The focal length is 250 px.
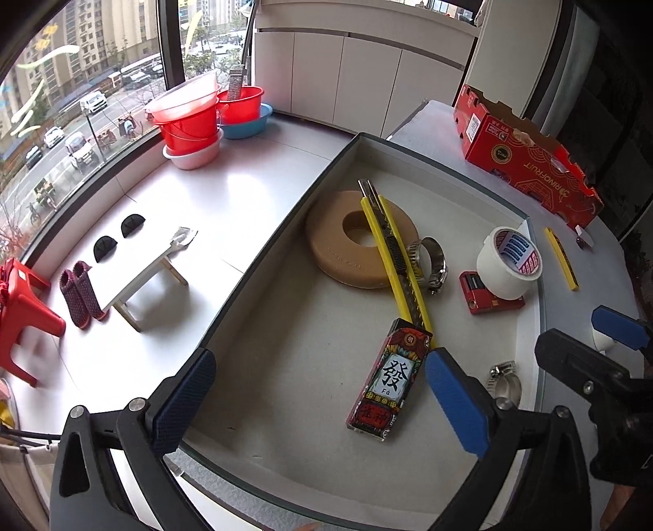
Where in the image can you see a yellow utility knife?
(394, 252)

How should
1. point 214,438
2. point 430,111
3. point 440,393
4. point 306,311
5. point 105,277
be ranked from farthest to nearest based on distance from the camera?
point 105,277 → point 430,111 → point 306,311 → point 214,438 → point 440,393

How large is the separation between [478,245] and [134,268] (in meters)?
0.741

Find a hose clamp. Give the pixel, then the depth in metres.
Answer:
[428,260], 0.183 metres

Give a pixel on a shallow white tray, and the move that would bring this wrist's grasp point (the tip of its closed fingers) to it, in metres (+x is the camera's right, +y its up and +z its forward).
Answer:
[286,326], offset (-0.020, 0.006, 0.018)

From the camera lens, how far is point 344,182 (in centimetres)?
22.1

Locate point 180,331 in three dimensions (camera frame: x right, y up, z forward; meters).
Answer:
(-0.427, -0.160, 0.668)

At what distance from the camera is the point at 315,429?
0.395ft

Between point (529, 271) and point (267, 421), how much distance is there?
8.52 inches

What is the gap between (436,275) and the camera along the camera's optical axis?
16.8 centimetres

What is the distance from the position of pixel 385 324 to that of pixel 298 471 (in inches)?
4.13

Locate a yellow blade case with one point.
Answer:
(561, 256)

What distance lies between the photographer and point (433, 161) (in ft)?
0.698

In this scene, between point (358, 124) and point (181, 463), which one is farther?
point (358, 124)

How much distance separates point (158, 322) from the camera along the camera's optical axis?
67.1cm

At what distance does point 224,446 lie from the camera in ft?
0.358

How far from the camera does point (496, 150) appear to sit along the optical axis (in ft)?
0.865

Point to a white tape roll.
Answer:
(509,260)

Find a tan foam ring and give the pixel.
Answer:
(330, 244)

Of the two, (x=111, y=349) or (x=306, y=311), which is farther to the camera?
(x=111, y=349)

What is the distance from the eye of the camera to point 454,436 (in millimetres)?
121

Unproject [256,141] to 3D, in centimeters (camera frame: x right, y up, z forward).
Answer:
(-35.2, 75.0, 119.8)

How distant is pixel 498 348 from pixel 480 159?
11.35 inches
